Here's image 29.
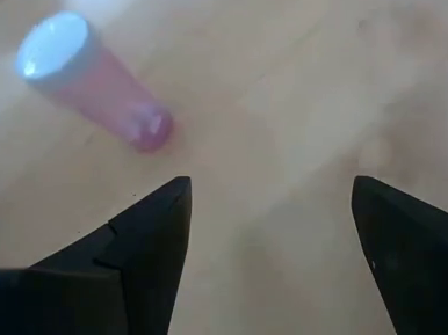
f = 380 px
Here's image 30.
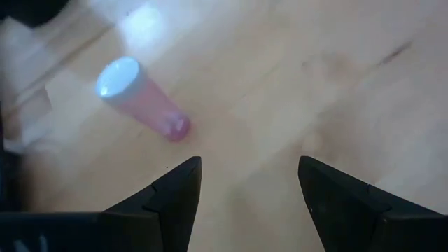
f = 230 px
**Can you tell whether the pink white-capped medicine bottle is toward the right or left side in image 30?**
left

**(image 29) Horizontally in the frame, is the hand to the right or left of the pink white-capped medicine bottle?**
right

